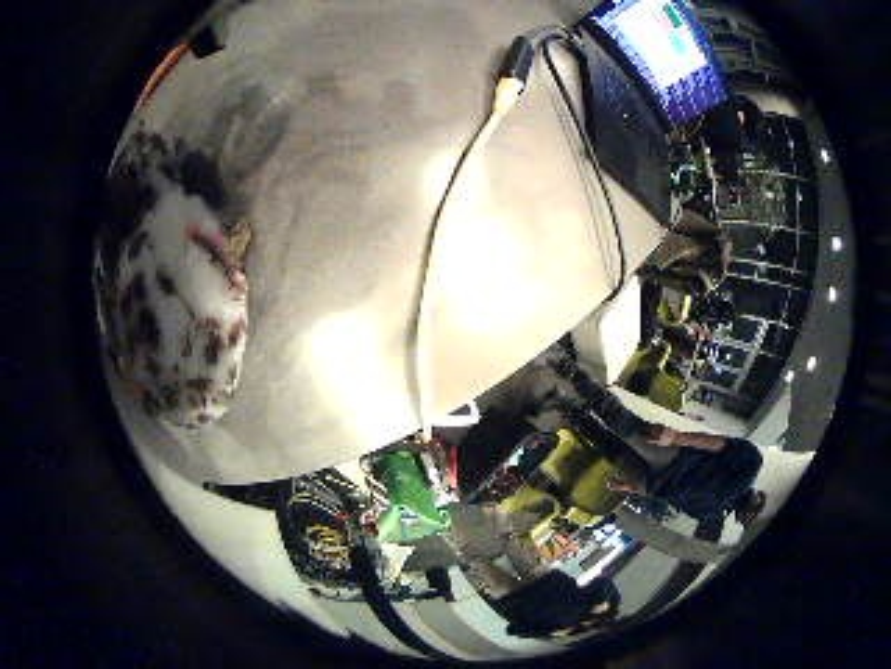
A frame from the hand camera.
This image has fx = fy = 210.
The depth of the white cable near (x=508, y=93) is 11.7 centimetres.
